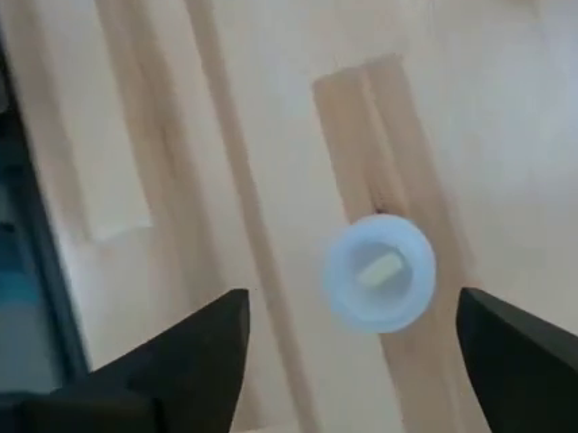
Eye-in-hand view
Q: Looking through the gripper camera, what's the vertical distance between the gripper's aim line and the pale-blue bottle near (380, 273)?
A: up by 3 mm
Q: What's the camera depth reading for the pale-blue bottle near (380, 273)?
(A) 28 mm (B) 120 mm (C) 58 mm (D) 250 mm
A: B
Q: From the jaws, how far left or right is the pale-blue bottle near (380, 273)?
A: right by 7 mm
